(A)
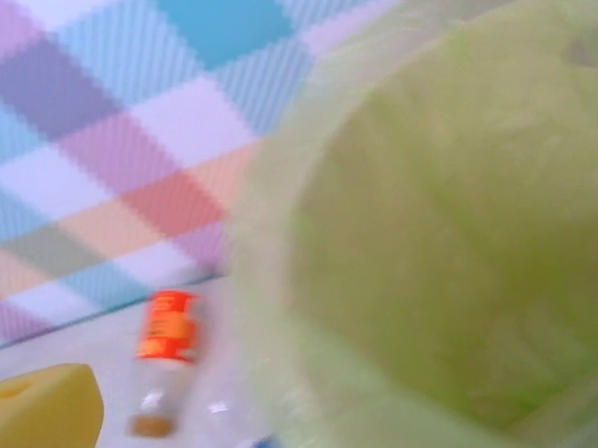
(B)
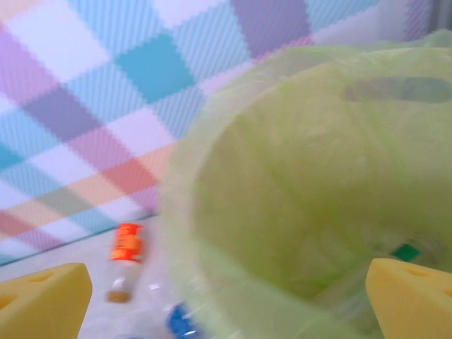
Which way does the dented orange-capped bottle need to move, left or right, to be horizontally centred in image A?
right
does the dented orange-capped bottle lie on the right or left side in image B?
left
